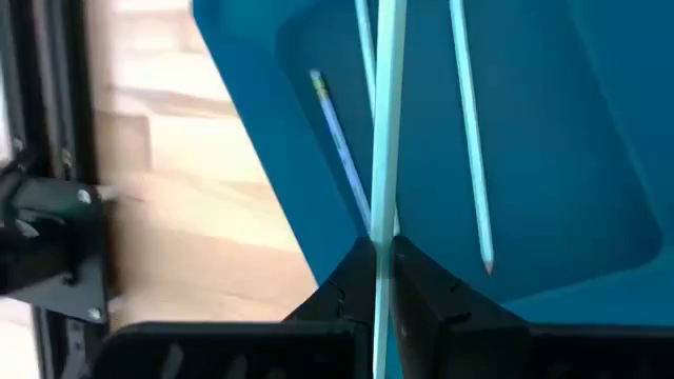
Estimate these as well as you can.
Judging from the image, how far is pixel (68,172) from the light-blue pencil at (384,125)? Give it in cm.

31.2

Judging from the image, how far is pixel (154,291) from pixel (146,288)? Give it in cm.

0.9

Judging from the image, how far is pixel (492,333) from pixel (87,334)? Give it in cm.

38.8

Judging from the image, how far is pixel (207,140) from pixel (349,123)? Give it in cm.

11.4

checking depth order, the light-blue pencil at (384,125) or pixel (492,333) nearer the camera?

pixel (492,333)

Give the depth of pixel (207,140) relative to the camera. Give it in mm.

264

